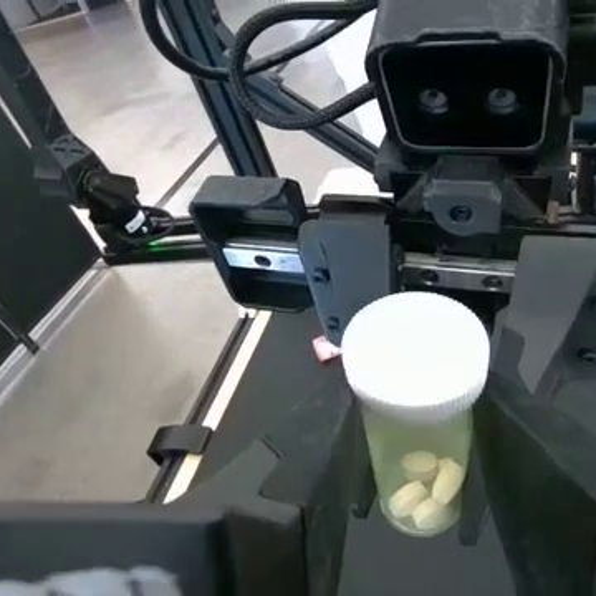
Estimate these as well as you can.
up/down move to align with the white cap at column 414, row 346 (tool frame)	up 1.3 cm
